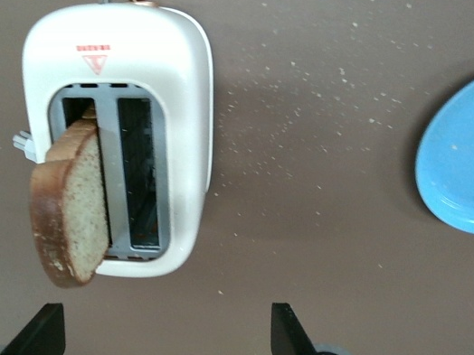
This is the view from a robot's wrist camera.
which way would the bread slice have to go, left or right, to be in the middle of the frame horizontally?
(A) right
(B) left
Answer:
A
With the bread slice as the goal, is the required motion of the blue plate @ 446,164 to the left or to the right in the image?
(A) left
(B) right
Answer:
A
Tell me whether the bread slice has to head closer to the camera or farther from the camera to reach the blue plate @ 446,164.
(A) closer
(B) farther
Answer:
B
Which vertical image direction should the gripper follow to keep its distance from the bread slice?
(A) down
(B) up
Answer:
A
